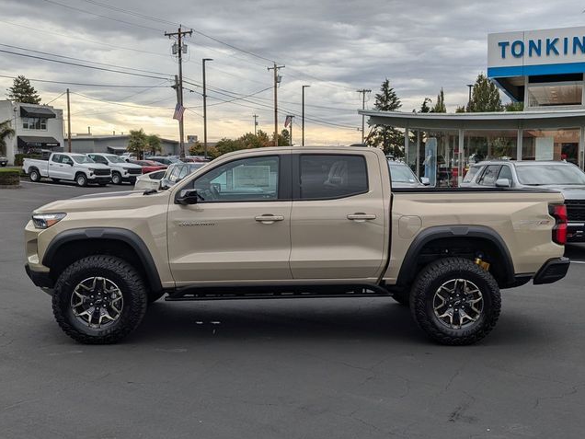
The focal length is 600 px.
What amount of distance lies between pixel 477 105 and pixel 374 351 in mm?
56688

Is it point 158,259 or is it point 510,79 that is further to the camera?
point 510,79

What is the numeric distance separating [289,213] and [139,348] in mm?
1941

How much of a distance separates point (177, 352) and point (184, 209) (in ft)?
4.43

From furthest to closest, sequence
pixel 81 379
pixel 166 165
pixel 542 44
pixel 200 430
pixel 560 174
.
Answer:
pixel 166 165, pixel 542 44, pixel 560 174, pixel 81 379, pixel 200 430

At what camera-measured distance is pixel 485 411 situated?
4237mm

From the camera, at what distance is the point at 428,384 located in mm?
4780

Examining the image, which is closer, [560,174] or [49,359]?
[49,359]

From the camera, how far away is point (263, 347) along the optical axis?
19.0 feet

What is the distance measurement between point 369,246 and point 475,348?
1405 millimetres

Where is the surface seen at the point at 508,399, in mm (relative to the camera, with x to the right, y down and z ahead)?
(1599, 1337, 4452)

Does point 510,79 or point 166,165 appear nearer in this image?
point 510,79

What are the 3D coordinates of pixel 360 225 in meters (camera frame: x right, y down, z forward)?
(0.65, 0.06, 5.77)

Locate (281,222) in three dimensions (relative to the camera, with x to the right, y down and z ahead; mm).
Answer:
(-110, 26, 5746)

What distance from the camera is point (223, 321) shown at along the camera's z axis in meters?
6.77

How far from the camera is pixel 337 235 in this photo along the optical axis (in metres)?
5.76

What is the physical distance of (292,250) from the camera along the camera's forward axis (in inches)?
227

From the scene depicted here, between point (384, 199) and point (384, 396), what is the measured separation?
2036 mm

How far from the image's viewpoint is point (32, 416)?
417cm

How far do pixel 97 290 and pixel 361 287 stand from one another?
101 inches

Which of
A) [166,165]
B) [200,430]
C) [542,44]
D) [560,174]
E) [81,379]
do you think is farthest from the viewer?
[166,165]

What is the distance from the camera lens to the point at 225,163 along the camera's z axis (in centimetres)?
598

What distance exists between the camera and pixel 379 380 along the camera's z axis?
485 cm
